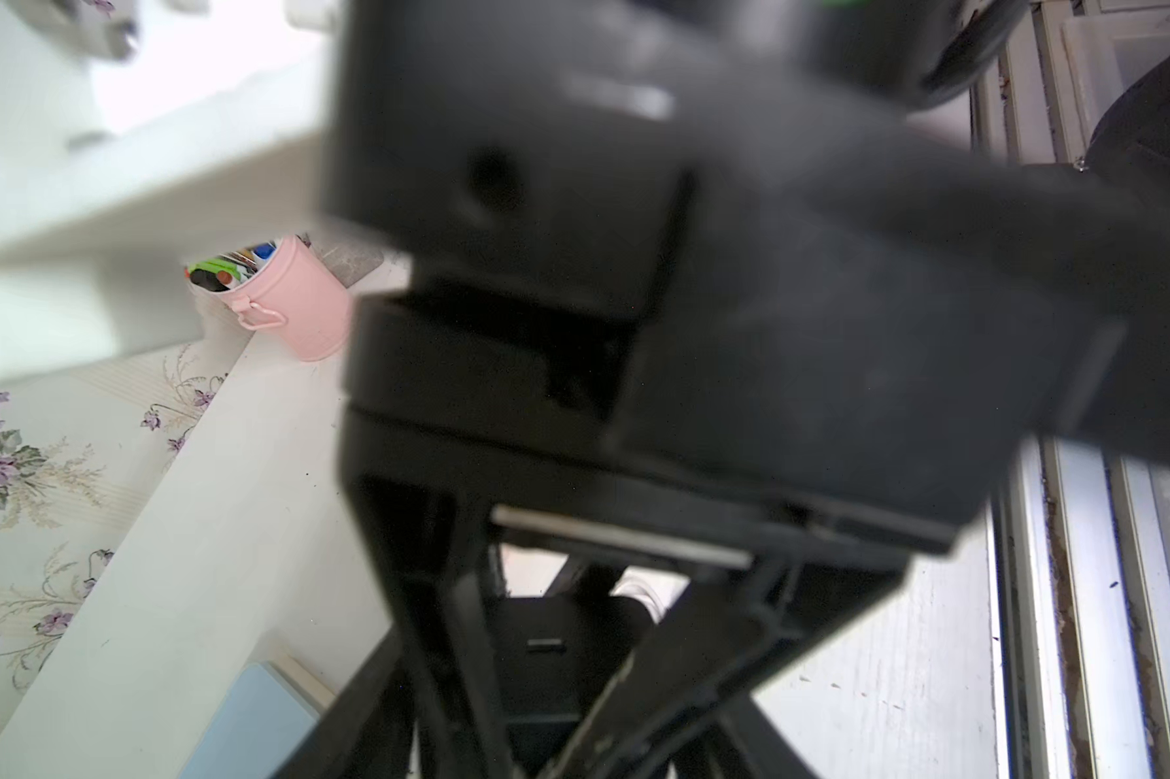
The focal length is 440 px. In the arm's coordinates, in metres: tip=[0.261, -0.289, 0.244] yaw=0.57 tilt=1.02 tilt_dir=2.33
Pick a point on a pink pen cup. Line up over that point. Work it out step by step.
Pink pen cup: at (295, 303)
Spot straight below the gripper: (648, 650)
Error right in the image ≈ -0.299 m
Error up in the image ≈ 0.279 m
Image right, in the arm's axes = (cos(yaw), sin(yaw)) = (cos(0.57), sin(0.57)) = (0.842, 0.540)
Image up, in the arm's axes = (-sin(yaw), cos(yaw)) = (-0.540, 0.842)
Move = error right × image right + error up × image up = -0.299 × (0.842, 0.540) + 0.279 × (-0.540, 0.842) = (-0.402, 0.073) m
Goal = tip + move = (0.261, -0.289) + (-0.402, 0.073) = (-0.141, -0.216) m
Length of the move = √((-0.402)² + 0.073²) = 0.409 m
Lined up to begin with (within 0.02 m)? 0.409 ≥ 0.02, so no
